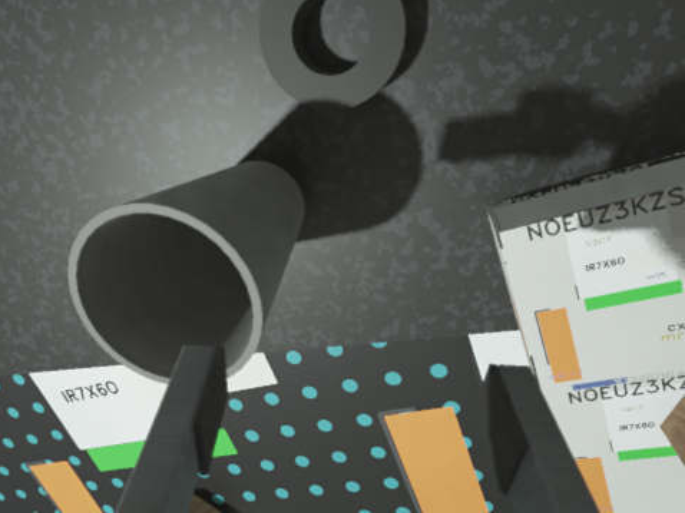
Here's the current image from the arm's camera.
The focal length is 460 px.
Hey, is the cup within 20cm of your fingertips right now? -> yes
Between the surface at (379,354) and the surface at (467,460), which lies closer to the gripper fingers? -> the surface at (379,354)
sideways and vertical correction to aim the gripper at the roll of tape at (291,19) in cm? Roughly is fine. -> left: 2cm, up: 7cm
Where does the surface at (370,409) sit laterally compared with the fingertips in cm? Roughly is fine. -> right: 2cm
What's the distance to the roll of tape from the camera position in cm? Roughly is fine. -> 19cm
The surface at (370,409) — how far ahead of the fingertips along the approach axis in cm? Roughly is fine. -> 11cm
